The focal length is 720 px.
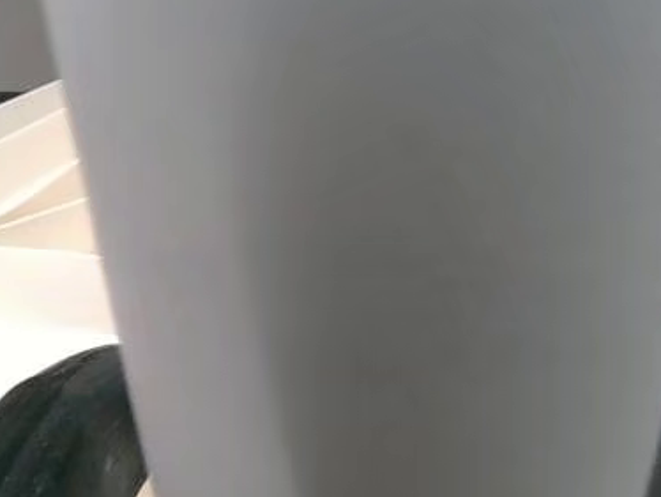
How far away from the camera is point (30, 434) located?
0.061 metres

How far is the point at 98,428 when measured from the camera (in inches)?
2.56

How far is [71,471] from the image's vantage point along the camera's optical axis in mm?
64

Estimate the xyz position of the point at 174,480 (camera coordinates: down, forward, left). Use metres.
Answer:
(0.023, 0.068, 0.015)

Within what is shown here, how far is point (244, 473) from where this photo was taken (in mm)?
61

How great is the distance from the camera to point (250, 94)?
0.050 metres

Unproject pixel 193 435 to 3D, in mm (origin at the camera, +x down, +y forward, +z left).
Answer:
(17, 64, 13)

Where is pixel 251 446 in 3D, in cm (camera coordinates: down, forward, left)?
(1.7, 5.9, 0.7)

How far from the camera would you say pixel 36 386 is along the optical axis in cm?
6.5

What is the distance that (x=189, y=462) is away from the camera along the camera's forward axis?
0.214ft

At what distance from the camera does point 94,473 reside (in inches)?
2.56

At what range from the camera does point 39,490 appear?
0.063 meters
